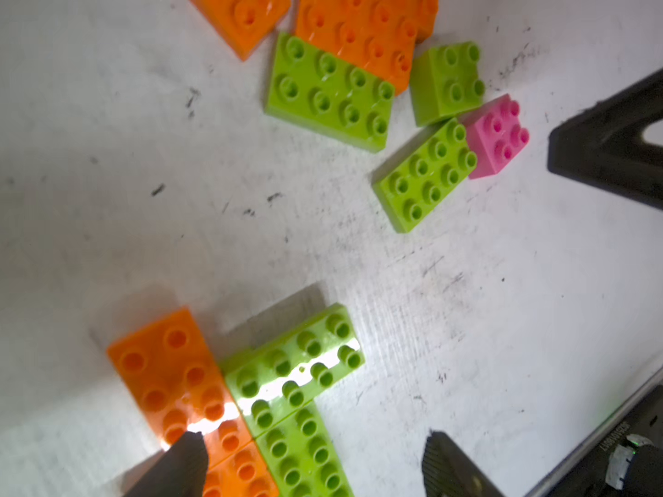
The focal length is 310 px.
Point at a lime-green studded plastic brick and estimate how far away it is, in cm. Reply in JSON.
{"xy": [324, 94], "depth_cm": 13.9}
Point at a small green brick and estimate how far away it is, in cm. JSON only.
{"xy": [297, 449], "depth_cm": 14.7}
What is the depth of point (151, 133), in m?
0.127
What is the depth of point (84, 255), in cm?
12.3
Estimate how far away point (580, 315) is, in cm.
25.3
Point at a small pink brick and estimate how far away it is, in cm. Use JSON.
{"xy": [498, 136], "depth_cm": 17.4}
